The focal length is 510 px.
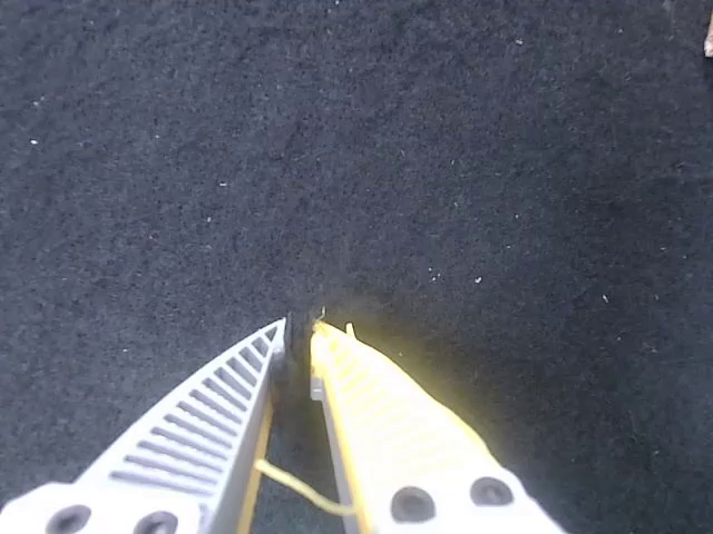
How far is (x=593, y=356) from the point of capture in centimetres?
13.5

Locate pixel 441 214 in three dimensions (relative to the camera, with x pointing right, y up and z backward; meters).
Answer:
(0.026, 0.013, -0.136)

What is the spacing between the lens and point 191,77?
0.455 ft

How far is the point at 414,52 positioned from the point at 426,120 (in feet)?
0.063

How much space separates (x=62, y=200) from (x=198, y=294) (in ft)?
0.147

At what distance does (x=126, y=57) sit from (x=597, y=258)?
0.139m

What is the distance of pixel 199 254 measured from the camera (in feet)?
0.446

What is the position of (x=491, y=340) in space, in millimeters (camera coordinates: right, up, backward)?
(39, -22, -135)

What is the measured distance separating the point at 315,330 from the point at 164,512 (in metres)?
0.064

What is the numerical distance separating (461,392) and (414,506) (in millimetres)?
64

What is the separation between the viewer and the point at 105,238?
0.136m

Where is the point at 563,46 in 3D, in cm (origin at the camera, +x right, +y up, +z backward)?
(6.0, 5.9, -13.9)

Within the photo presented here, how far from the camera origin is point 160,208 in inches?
5.38

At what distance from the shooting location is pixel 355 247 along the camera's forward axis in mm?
136

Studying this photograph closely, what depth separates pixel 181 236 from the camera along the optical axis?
13.6cm

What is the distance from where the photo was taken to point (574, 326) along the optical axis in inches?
5.31

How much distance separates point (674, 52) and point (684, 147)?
0.088ft

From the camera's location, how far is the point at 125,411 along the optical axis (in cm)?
13.4
